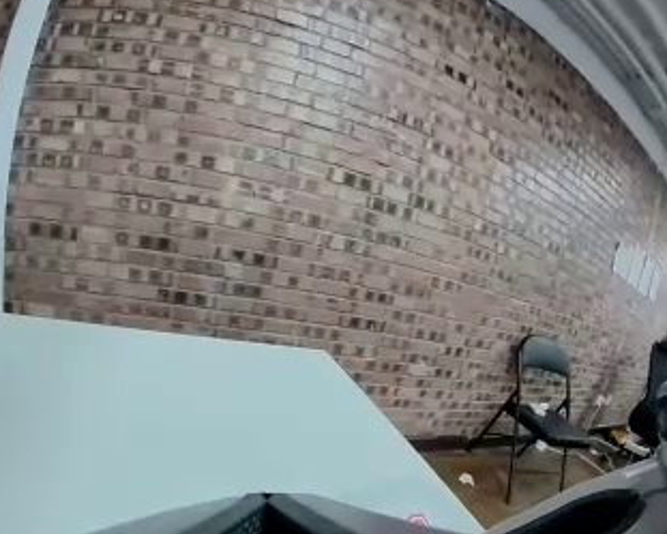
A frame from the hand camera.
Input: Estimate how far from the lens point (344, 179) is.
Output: 127 cm
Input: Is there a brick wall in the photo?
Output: Yes, there is.
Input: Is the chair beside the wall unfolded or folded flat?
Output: Unfolded
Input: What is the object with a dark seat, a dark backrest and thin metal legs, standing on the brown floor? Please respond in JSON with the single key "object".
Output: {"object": "folding chair"}
